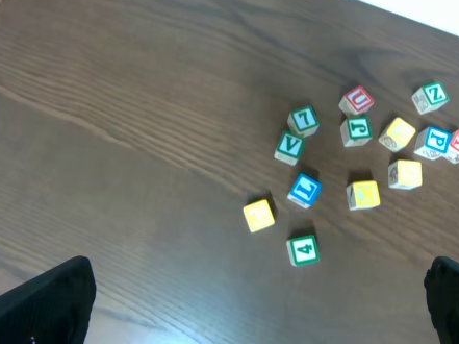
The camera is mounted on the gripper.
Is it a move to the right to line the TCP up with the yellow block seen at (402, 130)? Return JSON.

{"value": true}

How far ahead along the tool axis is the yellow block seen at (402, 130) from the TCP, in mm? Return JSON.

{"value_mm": 338}

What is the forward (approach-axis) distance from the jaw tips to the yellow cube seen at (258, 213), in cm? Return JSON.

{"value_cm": 26.1}

